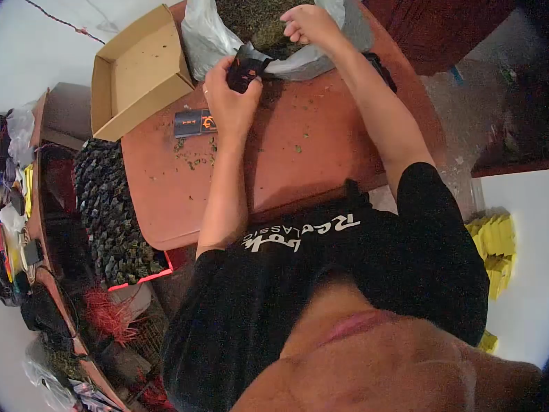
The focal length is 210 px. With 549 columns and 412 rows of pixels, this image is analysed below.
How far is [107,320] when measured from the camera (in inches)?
26.50

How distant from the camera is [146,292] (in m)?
0.983

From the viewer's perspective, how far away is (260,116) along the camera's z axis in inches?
15.50

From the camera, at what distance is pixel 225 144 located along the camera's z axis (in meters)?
0.315

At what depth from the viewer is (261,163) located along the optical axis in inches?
15.72

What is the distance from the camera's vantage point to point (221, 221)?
1.163ft

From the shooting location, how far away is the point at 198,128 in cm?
40.2

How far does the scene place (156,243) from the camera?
1.503ft

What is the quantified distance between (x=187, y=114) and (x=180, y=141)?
0.064m

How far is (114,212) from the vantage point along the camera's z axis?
51.9 cm

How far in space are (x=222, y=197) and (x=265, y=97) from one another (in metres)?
0.220

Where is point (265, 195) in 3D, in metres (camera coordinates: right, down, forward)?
(-0.016, -0.020, 0.403)

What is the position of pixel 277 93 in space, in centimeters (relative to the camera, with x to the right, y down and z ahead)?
(0.9, -22.5, 38.6)

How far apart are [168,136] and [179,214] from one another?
175 millimetres

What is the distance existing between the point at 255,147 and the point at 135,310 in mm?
1051

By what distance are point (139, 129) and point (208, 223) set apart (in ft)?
1.027

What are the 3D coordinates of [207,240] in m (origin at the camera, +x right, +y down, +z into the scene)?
(-0.117, 0.061, 0.359)
